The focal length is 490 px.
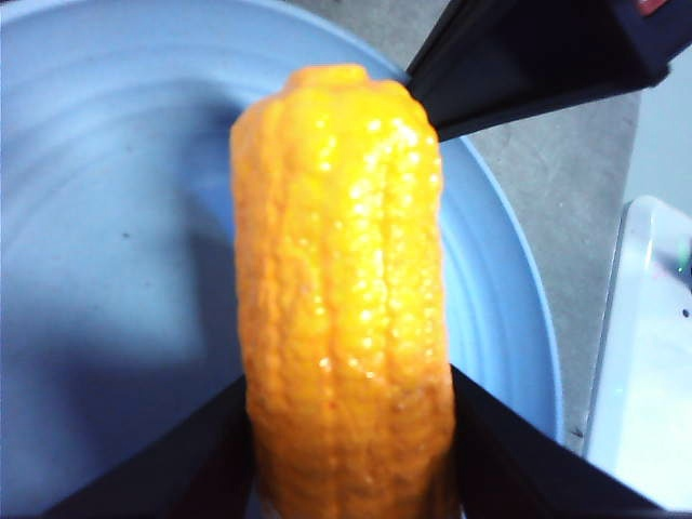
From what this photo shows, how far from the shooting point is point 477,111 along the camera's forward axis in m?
0.128

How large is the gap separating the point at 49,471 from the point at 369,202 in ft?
0.382

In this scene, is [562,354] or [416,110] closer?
[416,110]

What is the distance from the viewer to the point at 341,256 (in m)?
0.087

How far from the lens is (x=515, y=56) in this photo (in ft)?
0.362

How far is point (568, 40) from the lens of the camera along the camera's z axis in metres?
0.101

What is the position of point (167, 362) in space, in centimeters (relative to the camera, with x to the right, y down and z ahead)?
(-5.7, 3.1, 15.1)

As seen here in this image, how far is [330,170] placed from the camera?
0.087 meters

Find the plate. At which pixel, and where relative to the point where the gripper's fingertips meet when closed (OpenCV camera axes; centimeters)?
(108,215), offset (-7.3, -4.3, 2.2)

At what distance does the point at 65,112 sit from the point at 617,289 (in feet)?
1.096

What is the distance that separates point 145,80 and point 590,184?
321 mm

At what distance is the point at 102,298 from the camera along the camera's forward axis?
0.475 ft

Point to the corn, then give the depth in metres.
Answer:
[341, 292], 0.087 metres

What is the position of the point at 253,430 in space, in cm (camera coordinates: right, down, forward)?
(-2.0, 3.4, 9.8)

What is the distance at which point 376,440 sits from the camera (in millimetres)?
88

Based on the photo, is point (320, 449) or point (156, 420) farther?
point (156, 420)

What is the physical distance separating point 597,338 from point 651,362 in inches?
1.63

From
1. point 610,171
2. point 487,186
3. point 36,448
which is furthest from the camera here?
point 610,171

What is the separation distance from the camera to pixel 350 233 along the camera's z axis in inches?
3.42
